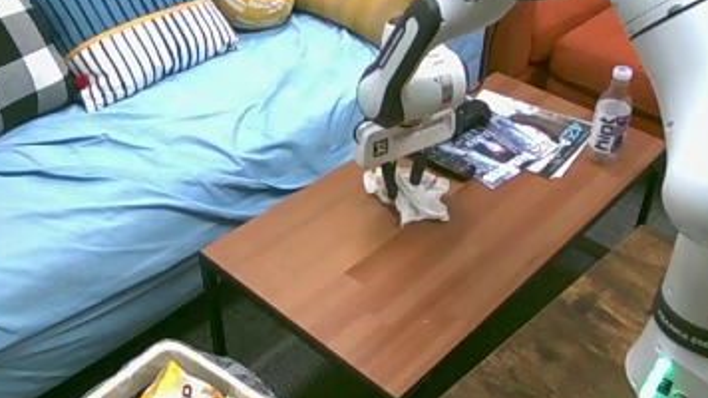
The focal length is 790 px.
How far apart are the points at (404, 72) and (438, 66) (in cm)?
10.9
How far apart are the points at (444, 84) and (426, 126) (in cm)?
19.6
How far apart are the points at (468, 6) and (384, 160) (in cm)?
40.7
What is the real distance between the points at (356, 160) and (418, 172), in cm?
14.3
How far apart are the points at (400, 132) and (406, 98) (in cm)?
20.2
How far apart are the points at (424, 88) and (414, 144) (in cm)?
21.8
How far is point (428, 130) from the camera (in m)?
1.403
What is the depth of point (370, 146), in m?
1.346
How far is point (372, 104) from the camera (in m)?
1.191
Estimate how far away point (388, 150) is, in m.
1.373
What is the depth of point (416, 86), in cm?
119.1
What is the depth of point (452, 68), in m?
1.221
